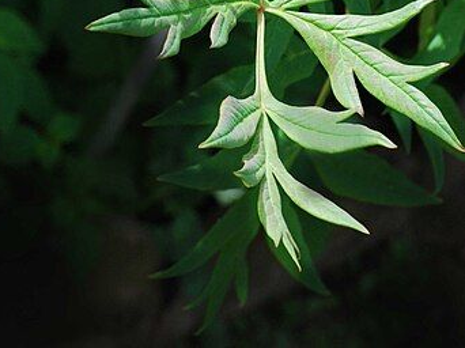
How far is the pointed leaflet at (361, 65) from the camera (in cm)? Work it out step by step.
Edge pixels: (280, 12), (464, 149)
Physical span ≈ 9.8 cm
Span in pixels = √((464 − 280)² + (149 − 12)²) = 229 px
Focal length ≈ 2690 px
Depth = focal length × physical span / span in pixels = 2690 × 9.8 / 229 = 115.1 cm
